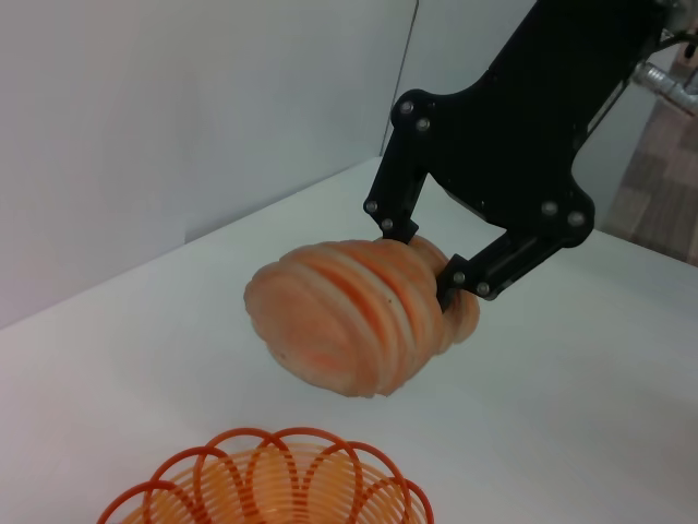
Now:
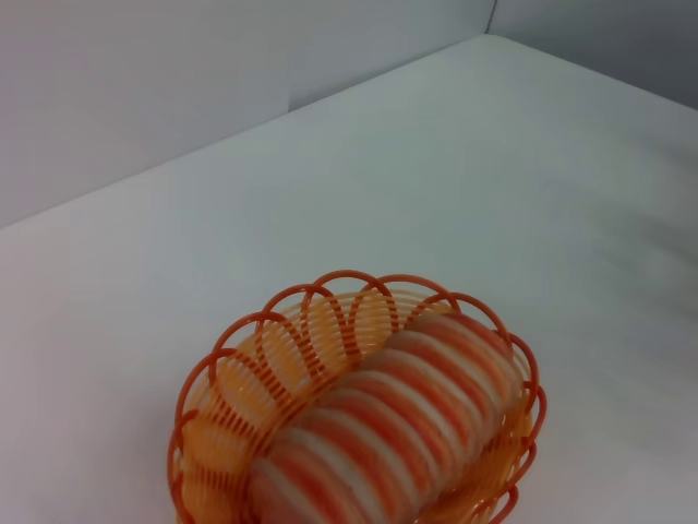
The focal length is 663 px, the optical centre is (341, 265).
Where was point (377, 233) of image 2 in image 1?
[283, 368]
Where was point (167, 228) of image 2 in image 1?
[62, 380]
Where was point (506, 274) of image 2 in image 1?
[410, 404]
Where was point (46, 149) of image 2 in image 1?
out of view
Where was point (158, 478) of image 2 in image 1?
out of view
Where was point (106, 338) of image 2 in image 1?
out of view
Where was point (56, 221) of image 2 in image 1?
out of view
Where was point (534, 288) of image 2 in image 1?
[438, 418]
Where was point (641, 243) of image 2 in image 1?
[537, 363]
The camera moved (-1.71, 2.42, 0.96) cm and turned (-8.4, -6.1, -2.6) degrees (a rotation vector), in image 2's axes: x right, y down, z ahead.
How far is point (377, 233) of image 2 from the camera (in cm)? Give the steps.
In image 1: (283, 368)
Lens distortion: small
Corrected for the turn = (283, 368) rotated by (8.4, 6.1, 2.6) degrees = (352, 269)
Parallax in y = 269 - 233 = 36 px
Pixels from centre = 269 - 265 = 4 px
Depth = (focal length * move down - pixels from centre * move ahead) / parallax = (663 * 2.42 - 4 * 0.96) / 36 = (1604.46 - 3.84) / 36 = 1600.62 / 36 = 44.5 cm
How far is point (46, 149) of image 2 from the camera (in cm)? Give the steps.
In image 1: out of view, so can't triangulate
Depth by eye: about 39.0 cm
